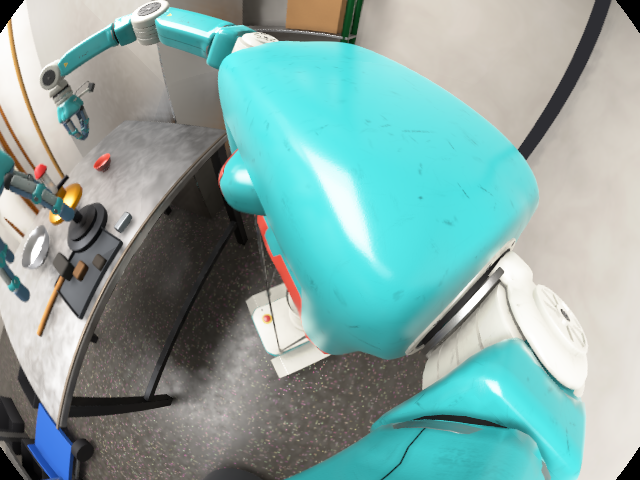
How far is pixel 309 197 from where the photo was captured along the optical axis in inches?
4.10

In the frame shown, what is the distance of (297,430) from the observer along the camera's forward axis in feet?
2.913

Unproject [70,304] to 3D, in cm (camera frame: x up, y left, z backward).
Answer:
(-18.2, 70.5, -35.0)

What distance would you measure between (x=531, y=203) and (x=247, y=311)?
1296 mm

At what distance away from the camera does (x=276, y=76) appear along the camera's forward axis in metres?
0.155

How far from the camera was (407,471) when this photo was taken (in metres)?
0.038

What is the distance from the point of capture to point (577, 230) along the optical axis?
656 millimetres

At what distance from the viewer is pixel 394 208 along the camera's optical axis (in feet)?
0.300

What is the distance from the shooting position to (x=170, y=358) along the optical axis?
38.66 inches

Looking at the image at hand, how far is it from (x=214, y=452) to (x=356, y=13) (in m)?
2.544

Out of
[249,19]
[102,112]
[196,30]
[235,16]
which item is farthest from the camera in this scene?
[249,19]

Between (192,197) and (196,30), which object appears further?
(192,197)

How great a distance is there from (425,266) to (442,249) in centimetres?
1.2

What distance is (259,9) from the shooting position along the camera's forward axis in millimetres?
925

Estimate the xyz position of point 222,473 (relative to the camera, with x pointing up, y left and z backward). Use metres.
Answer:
(-1.116, 0.466, -0.612)

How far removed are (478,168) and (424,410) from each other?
13.3 cm

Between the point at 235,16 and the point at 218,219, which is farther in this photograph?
the point at 218,219

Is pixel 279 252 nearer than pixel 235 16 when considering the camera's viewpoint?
Yes

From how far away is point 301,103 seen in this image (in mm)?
128

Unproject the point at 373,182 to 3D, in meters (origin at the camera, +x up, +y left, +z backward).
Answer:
(0.025, -0.023, -0.096)

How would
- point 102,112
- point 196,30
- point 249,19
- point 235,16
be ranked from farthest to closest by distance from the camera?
point 249,19
point 102,112
point 235,16
point 196,30

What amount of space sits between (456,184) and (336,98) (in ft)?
0.308

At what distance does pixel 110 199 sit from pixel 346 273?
0.880 m
